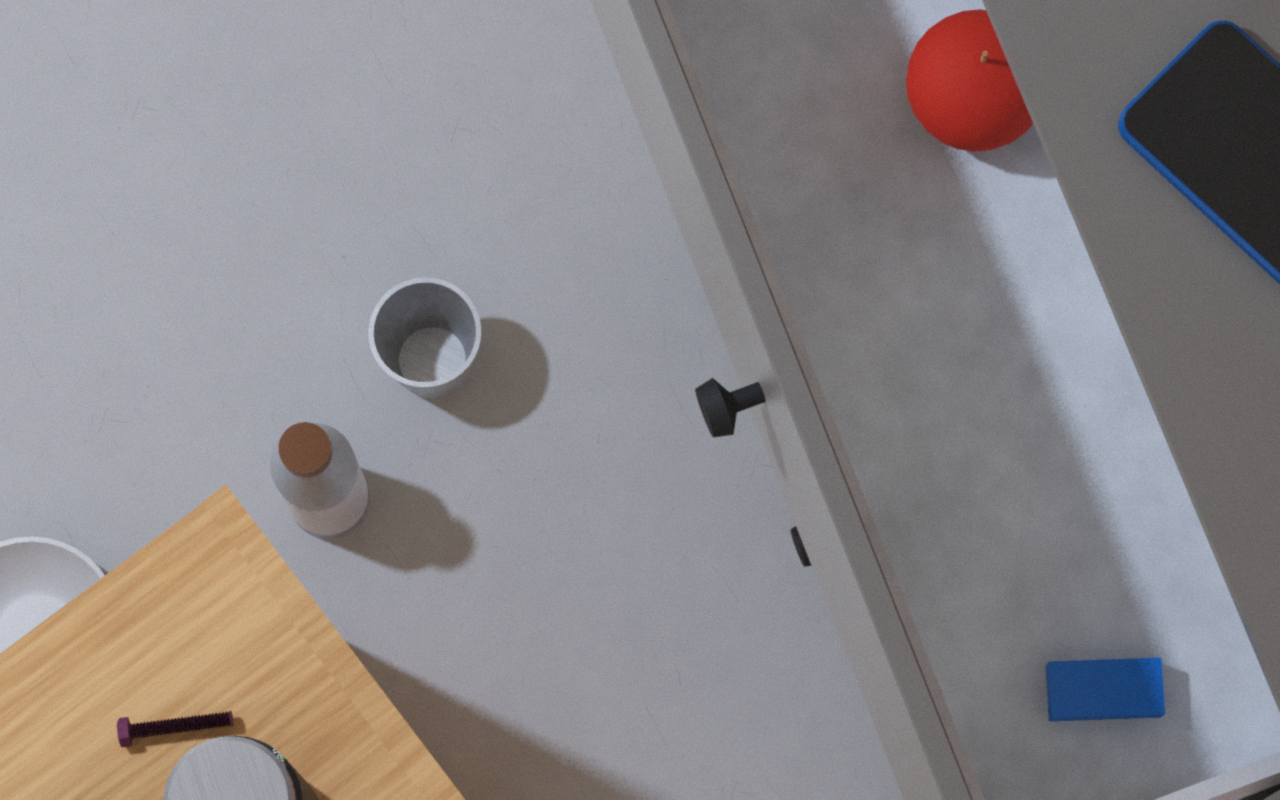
Q: Which is at a greater distance from the camera, the block located at (1105, 689) or the bottle located at (320, 480)?
A: The bottle.
Q: Need depth of the cup located at (425, 336) from the camera.
A: 7 ft.
Q: What's the depth of point (901, 310) in this frame?
A: 5 ft.
Q: Which one is closer up, the bolt located at (170, 726) or point (659, 588)?
A: The bolt located at (170, 726).
